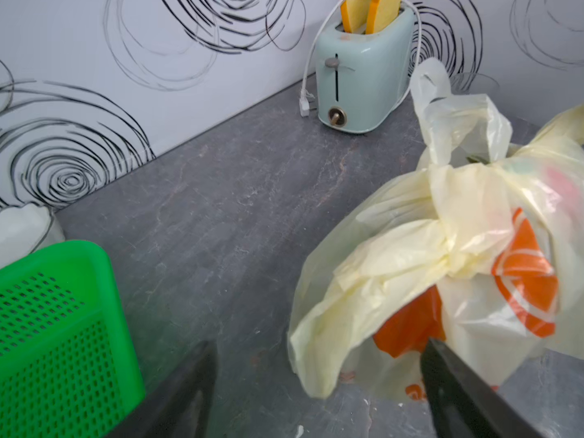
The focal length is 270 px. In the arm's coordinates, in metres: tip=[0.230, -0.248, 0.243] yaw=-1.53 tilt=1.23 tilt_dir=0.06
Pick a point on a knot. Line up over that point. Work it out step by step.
Knot: at (455, 256)
Where the gripper would land: (327, 429)
Offset right in the picture ≈ 0.056 m
Offset up in the picture ≈ 0.032 m
Picture right, in the arm's axes = (cos(yaw), sin(yaw)) = (cos(-1.53), sin(-1.53)) = (0.041, -0.999)
Picture up, in the arm's axes = (-sin(yaw), cos(yaw)) = (0.999, 0.041)
Move = offset right × picture right + offset up × picture up = 0.056 × (0.041, -0.999) + 0.032 × (0.999, 0.041) = (0.034, -0.055) m
Target = tip + move = (0.230, -0.248) + (0.034, -0.055) = (0.264, -0.303) m
Length of the move = √(0.034² + (-0.055)²) = 0.065 m
Already lined up (within 0.02 m)? 0.065 ≥ 0.02, so no
